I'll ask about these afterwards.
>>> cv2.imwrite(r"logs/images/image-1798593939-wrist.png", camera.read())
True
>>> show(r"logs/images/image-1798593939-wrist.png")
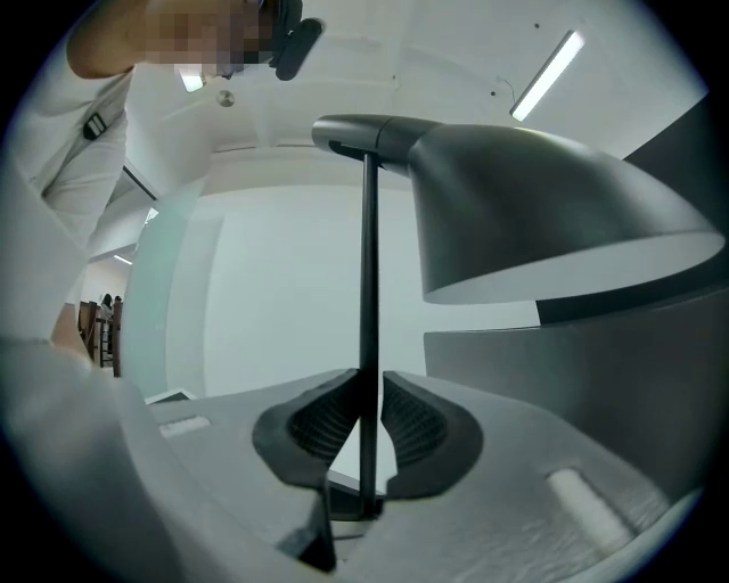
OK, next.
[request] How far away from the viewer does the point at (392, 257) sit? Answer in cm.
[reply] 151 cm
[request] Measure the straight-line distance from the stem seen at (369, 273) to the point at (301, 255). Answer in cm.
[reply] 143 cm
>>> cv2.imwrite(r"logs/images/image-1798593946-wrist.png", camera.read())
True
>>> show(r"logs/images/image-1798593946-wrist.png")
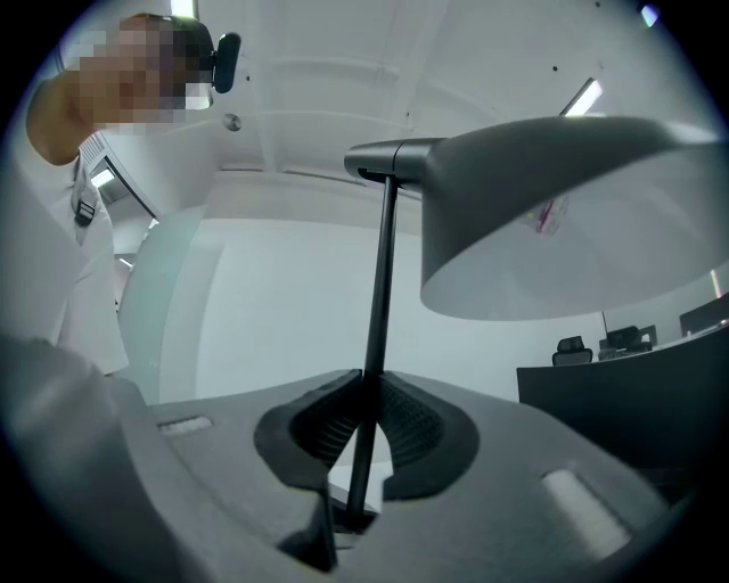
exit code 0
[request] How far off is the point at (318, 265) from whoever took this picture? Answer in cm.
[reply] 151 cm
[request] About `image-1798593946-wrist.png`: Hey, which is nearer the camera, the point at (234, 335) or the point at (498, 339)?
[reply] the point at (234, 335)
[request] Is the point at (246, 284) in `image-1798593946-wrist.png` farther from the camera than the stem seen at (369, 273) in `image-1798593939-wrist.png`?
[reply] yep
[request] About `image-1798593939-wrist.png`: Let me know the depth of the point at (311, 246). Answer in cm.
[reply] 143 cm
